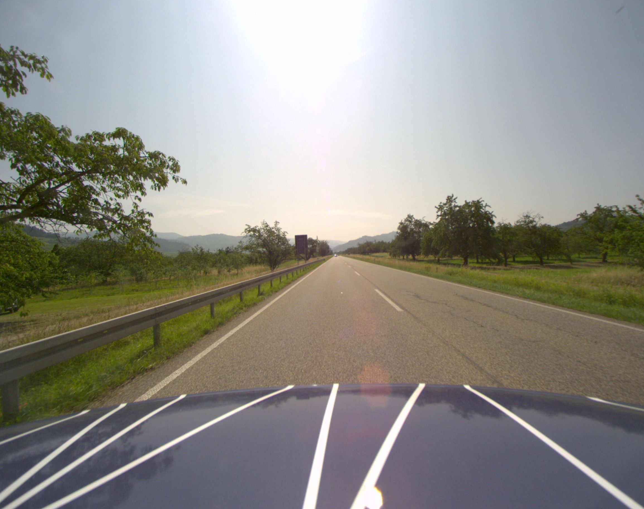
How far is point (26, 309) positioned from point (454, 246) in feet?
136

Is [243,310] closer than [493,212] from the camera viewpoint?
Yes

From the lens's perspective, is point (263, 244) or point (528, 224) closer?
point (263, 244)

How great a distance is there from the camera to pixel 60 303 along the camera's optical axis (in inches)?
1082

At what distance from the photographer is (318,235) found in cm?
6984

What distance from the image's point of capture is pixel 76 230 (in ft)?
23.8

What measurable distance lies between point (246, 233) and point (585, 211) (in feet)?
206

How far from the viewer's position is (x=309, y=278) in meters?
18.1

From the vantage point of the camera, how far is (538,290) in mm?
9630

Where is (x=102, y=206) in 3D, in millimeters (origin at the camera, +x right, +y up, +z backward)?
(-5709, 1260, -7055)

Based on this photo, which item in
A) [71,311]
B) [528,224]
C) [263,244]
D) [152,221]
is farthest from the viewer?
[528,224]

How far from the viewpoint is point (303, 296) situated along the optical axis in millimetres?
10540

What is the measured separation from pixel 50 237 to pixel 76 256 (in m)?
64.5

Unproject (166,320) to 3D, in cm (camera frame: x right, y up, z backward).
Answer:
(-285, -123, -491)

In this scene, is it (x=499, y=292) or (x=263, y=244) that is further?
(x=263, y=244)

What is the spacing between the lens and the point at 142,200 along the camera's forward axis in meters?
8.31

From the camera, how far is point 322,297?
9918mm

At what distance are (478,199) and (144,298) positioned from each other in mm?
46558

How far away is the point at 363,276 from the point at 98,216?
46.4 ft

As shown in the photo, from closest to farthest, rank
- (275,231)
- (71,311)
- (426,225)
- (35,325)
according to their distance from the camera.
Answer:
(35,325), (71,311), (275,231), (426,225)

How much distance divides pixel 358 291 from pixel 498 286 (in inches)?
224

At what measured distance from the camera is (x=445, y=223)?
4048 cm

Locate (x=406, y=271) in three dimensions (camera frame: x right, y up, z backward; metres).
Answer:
(7.22, -1.47, -20.96)
